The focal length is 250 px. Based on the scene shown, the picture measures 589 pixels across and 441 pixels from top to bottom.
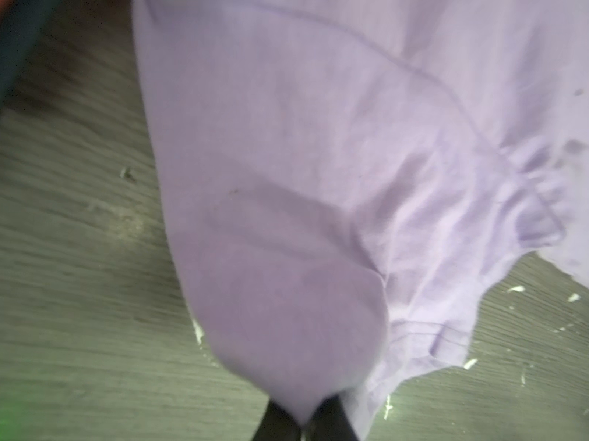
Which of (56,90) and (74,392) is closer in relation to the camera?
(56,90)

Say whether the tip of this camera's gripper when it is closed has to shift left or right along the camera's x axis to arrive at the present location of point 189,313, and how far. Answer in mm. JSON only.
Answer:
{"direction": "left", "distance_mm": 47}

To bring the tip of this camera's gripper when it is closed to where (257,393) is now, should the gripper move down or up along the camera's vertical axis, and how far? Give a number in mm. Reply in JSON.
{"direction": "down", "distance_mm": 38}

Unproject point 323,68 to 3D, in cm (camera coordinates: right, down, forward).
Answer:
(1.1, -5.1, 8.7)

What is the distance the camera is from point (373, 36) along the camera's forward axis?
0.287 ft

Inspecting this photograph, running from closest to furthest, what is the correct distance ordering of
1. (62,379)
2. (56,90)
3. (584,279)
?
(56,90) < (62,379) < (584,279)

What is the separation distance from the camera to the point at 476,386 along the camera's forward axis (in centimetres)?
19.1

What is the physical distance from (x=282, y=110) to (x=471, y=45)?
3.22 inches

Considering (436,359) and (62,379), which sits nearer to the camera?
(62,379)

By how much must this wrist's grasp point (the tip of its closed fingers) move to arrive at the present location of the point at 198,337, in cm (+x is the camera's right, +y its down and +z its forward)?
(-4.5, 0.2, 1.9)

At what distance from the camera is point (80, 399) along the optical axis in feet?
0.356

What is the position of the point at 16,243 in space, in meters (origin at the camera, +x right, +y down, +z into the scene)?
(-0.093, 0.007, 0.086)

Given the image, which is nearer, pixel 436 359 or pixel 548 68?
pixel 548 68

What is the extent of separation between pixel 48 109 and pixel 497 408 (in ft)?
1.098

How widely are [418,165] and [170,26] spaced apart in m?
0.101

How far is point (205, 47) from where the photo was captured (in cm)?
8.0

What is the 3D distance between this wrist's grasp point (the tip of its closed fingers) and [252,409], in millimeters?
67

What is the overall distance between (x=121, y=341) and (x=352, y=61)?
0.138m

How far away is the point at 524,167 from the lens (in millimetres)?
116

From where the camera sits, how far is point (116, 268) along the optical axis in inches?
3.81

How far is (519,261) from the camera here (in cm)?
15.9

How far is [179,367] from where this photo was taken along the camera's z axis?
11.7 cm

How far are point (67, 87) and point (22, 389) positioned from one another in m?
0.108

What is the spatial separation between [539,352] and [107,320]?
11.93 inches

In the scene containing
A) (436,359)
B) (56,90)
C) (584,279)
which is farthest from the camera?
(584,279)

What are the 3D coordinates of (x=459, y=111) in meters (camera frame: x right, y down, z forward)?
(0.070, -0.043, 0.101)

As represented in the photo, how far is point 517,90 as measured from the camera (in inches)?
4.12
